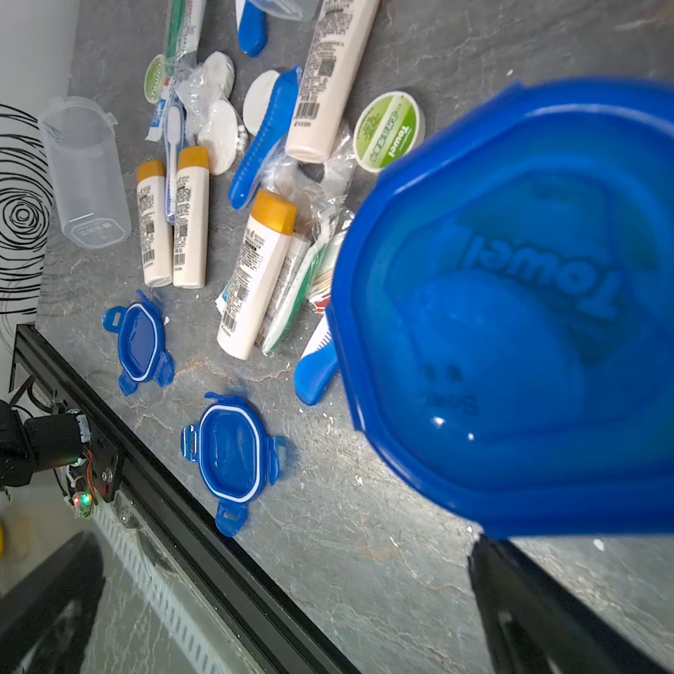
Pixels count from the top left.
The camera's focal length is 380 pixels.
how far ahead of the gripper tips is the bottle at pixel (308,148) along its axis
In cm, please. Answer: 22.2
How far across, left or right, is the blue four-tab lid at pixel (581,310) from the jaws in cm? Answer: right: 5.3
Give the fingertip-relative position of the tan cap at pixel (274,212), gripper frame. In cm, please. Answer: left: 1.2, up: 4.3, forward: 20.3
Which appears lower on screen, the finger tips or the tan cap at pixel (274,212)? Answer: the finger tips
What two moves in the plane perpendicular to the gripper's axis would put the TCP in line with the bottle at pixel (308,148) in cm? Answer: right: 1.1, up: 8.0
